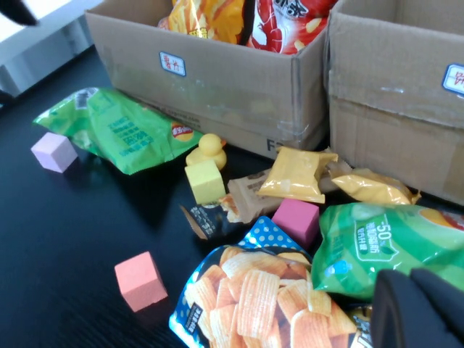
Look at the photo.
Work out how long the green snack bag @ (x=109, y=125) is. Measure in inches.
About 6.4 in, I think.
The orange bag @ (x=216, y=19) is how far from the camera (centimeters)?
Roughly 59.7 cm from the viewpoint.
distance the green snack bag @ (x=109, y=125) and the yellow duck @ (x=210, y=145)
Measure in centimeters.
Roughly 12.6 cm in a straight line.
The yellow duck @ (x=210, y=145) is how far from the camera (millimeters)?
It's 538 mm away.
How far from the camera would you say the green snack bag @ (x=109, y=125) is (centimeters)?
That's 54.0 cm.
